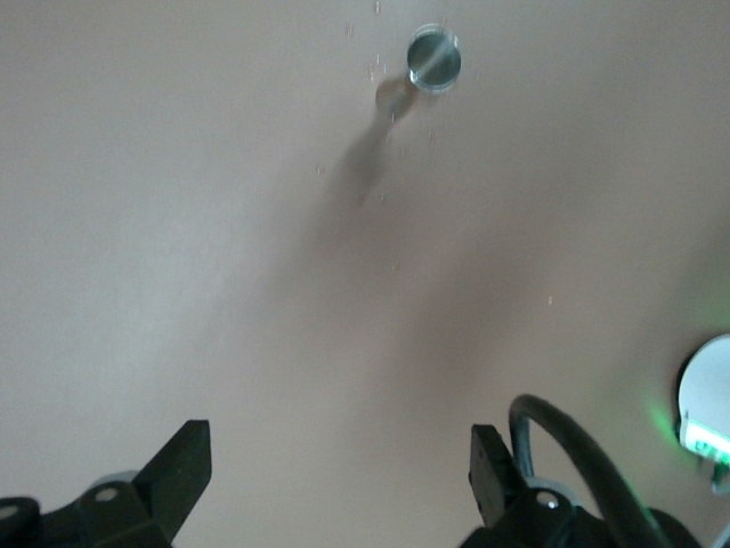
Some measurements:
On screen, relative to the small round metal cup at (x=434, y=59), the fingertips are lower.
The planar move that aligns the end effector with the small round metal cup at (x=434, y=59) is 6.4 centimetres right and 22.5 centimetres up.
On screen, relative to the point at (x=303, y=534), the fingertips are higher.
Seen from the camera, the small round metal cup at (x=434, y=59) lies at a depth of 36.4 centimetres.
